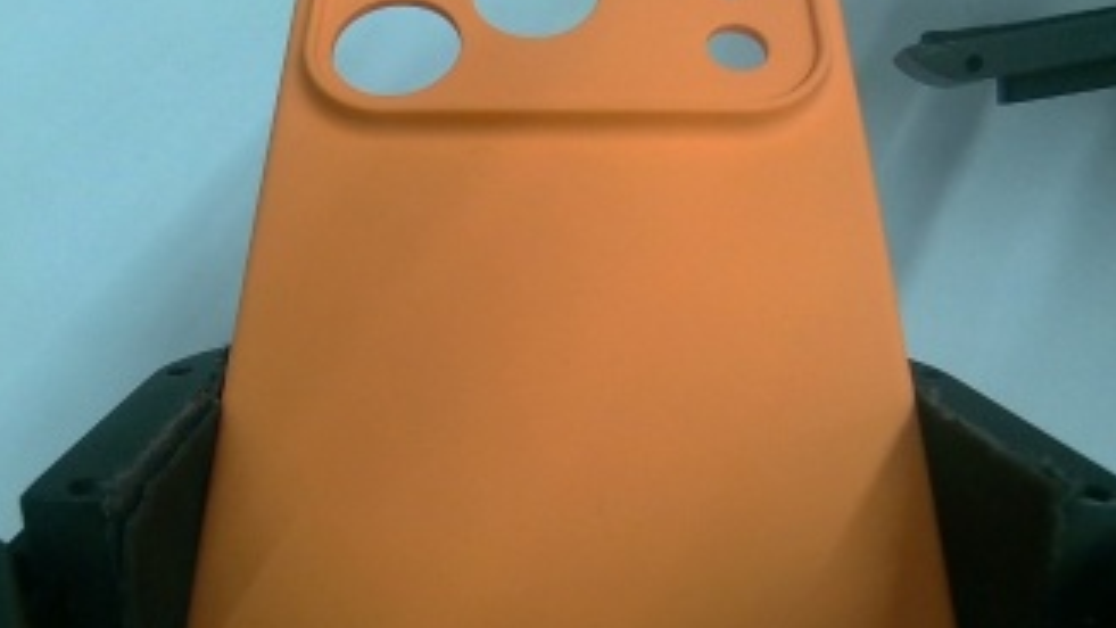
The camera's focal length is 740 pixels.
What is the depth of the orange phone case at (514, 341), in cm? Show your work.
Physical span ≈ 6.7 cm
Edges: (237, 341), (899, 341)
Apparent span = 899 - 237 = 662 px
Distance from the camera = focal length * physical span / apparent span = 740 * 6.7 / 662 = 7.5 cm
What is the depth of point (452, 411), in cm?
7.3
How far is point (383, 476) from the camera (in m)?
0.071
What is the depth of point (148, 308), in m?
0.183
